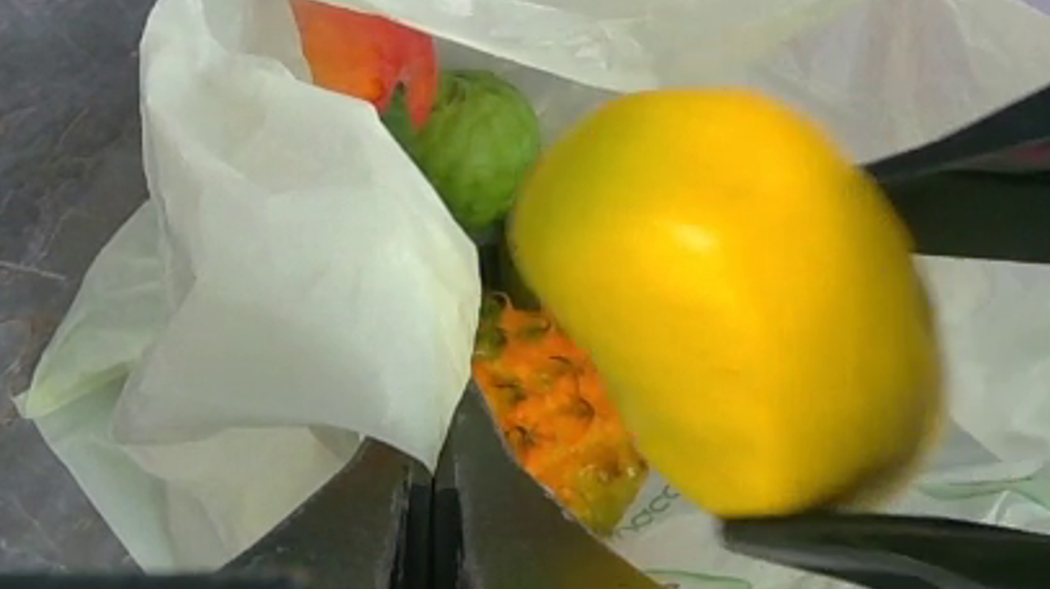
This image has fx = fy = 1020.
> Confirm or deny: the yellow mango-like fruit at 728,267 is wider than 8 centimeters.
no
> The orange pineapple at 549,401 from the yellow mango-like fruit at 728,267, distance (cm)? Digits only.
20.5
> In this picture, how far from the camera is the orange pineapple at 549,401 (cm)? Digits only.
35.5
